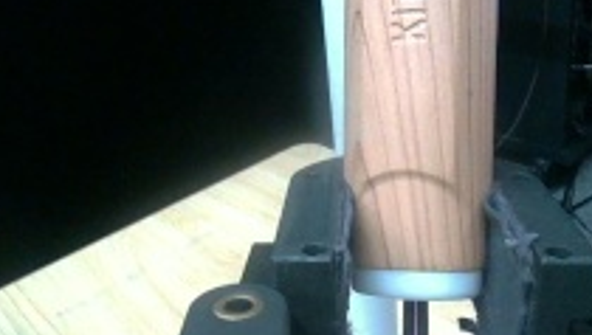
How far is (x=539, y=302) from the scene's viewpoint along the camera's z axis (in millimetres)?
74

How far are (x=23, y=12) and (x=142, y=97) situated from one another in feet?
0.93

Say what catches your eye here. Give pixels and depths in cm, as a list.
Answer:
- wooden handle (421,60): 9.3 cm

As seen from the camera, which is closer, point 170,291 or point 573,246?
point 573,246

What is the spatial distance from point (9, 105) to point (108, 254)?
757 millimetres

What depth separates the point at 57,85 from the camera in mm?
1258

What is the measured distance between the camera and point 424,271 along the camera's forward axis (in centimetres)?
9.4

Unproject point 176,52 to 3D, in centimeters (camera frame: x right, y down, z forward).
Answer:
(-26.2, -25.4, 138.9)

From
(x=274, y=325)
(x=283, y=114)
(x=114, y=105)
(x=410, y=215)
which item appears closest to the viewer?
(x=274, y=325)

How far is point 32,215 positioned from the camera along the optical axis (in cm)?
130.6

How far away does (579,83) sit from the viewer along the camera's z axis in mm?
1708

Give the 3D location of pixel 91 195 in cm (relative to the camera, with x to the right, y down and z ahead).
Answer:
(-44.1, 6.3, 136.9)

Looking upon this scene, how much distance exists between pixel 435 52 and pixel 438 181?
20 millimetres

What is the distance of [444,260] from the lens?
93 millimetres

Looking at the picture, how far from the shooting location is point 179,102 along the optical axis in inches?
56.14

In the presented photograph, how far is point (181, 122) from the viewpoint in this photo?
1.45 meters

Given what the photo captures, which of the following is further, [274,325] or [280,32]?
[280,32]

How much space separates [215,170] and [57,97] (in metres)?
0.42
